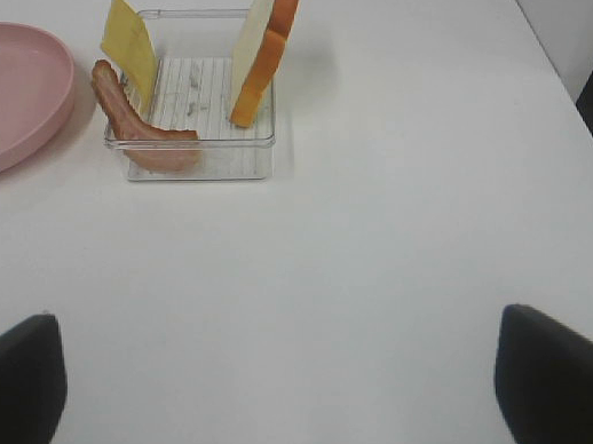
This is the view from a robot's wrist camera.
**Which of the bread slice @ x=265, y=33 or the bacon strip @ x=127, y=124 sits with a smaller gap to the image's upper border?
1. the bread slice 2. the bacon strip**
1.

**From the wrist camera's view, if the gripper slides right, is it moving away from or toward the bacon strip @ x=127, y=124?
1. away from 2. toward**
1.

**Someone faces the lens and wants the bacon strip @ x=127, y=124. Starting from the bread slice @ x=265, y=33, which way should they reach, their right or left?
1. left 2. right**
2.

